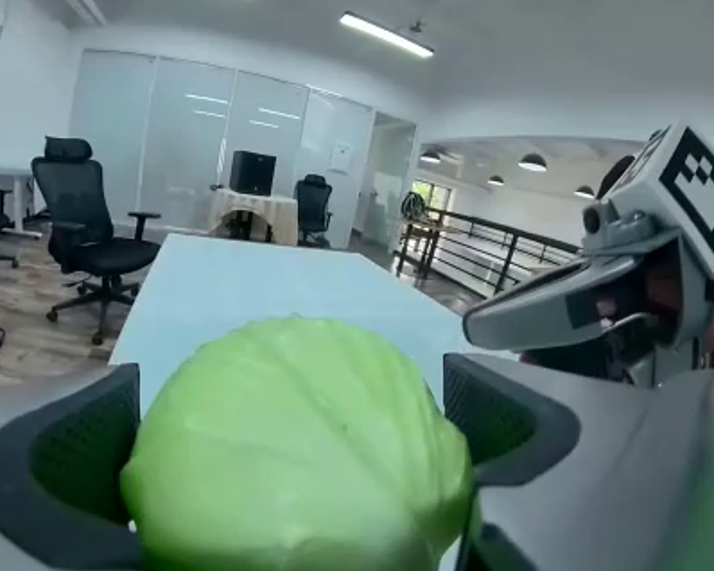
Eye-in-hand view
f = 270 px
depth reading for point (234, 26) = 7 ft
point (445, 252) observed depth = 15 ft
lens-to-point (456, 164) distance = 17 ft
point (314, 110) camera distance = 11 ft
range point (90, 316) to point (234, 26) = 12 ft
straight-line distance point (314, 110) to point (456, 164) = 11 ft
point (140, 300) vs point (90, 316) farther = point (90, 316)
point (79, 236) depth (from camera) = 3 ft
